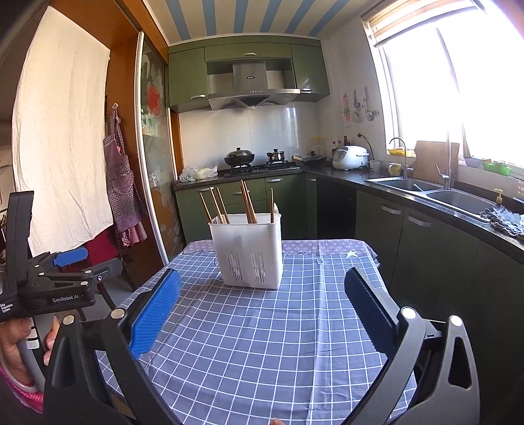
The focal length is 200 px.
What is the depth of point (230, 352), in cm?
26.7
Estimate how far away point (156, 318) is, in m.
0.079
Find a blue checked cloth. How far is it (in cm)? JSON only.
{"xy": [237, 356], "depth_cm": 26.0}
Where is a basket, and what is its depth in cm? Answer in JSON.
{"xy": [248, 251], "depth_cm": 40.0}
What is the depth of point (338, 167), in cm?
162.8
